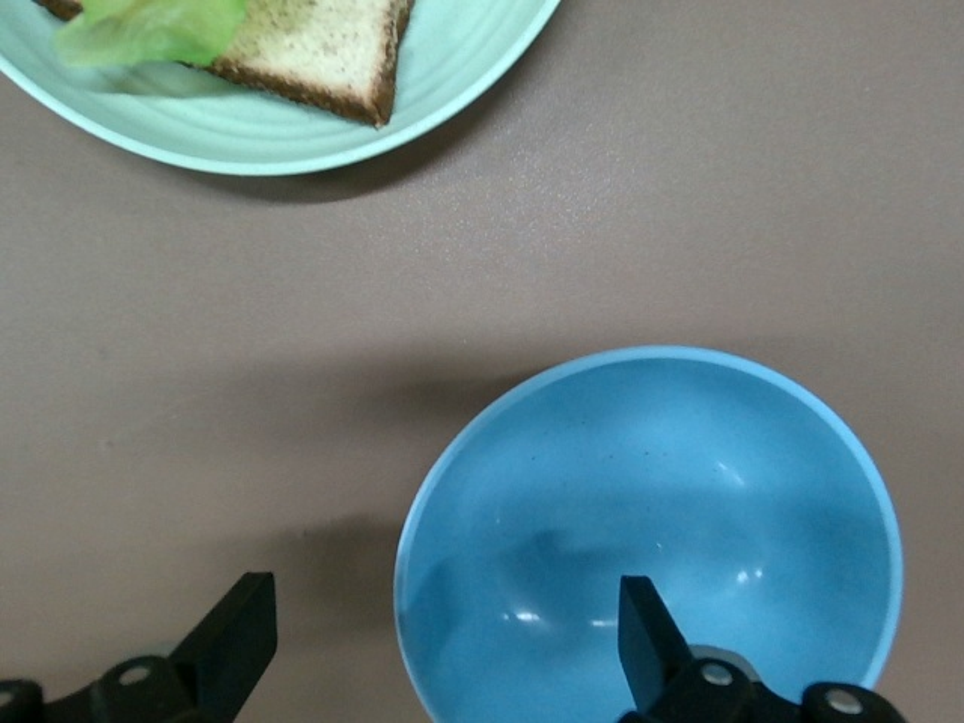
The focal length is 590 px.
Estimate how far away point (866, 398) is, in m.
0.201
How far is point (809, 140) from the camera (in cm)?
19.0
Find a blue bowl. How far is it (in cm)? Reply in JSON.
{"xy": [687, 467], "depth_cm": 18.6}
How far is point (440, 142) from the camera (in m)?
0.189
